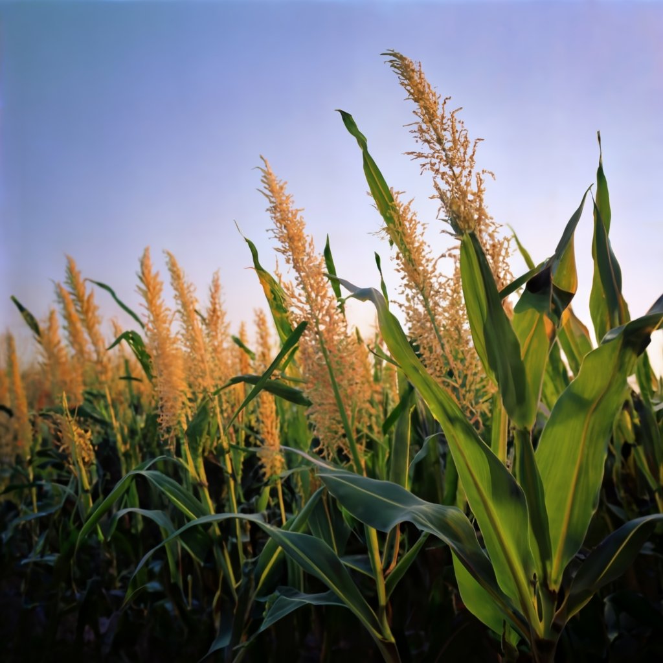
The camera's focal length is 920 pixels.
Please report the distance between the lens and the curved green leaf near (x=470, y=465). 105.1 cm.
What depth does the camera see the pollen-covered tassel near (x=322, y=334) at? 118.1 cm.
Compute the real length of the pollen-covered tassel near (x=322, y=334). 42.2 cm.
